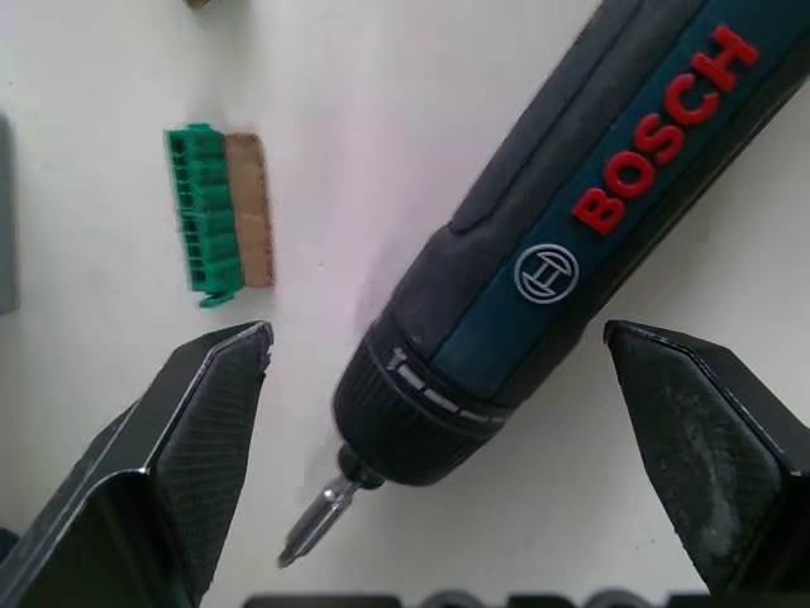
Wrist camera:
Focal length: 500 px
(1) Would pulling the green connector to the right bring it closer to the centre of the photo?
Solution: yes
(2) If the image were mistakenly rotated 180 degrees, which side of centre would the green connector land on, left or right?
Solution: right
